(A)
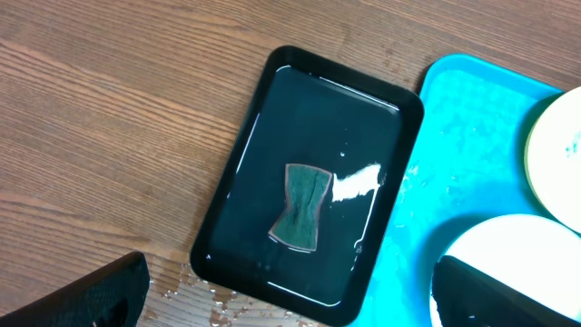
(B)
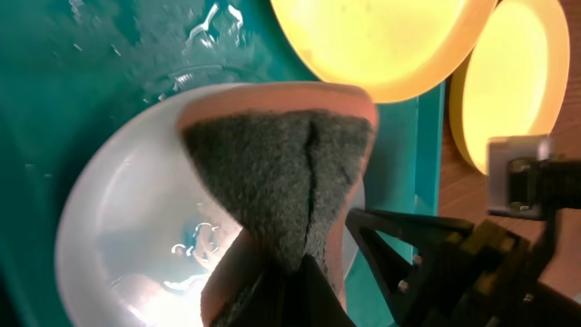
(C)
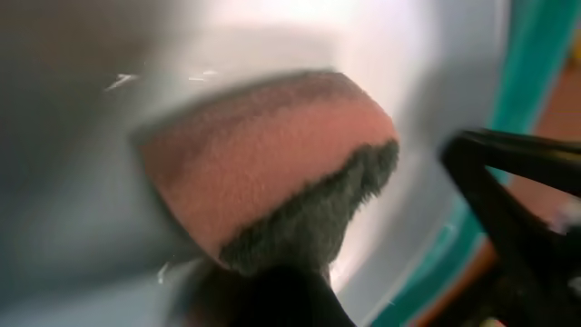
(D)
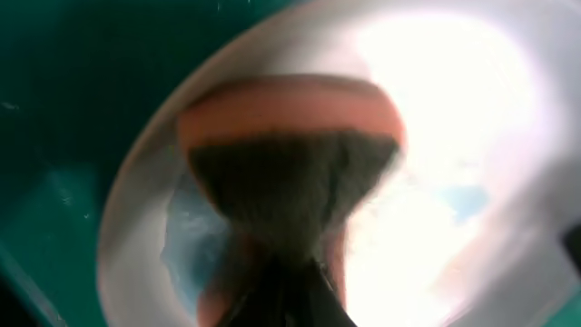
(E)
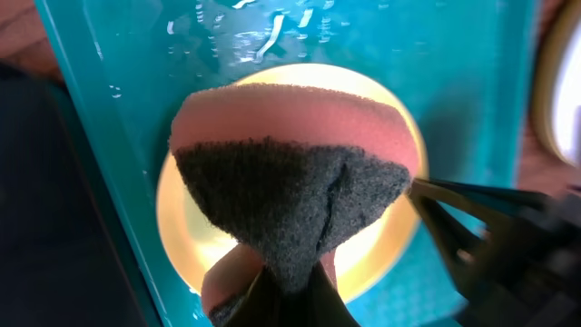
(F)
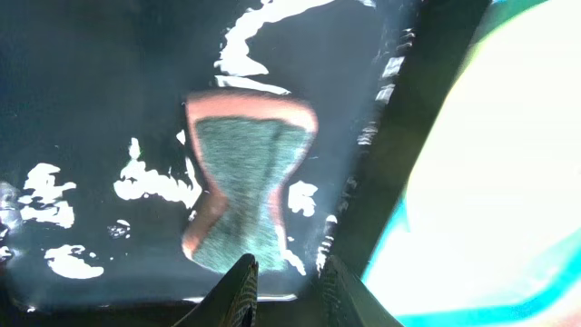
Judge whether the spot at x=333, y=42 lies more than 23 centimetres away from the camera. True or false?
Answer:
false
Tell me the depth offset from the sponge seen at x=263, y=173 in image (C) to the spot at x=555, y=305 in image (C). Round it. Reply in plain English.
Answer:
About 3 centimetres.
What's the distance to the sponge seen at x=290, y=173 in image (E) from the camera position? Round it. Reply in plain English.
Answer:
Estimated at 6 centimetres.
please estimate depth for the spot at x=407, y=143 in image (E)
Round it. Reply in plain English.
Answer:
I'd estimate 8 centimetres.
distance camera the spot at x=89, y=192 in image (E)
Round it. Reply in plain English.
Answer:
It's about 18 centimetres away.
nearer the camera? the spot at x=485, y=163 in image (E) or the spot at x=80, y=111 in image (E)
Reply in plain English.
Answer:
It looks like the spot at x=80, y=111 in image (E) is nearer.
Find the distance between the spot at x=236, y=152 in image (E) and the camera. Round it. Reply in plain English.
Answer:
Roughly 7 centimetres.
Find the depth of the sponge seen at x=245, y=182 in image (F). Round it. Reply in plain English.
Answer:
Estimated at 13 centimetres.
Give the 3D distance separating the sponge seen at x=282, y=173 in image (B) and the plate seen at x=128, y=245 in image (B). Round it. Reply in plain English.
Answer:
12 centimetres or so.
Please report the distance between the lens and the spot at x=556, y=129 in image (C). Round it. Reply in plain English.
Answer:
About 24 centimetres.
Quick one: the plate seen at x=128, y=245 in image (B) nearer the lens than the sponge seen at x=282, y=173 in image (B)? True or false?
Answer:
false
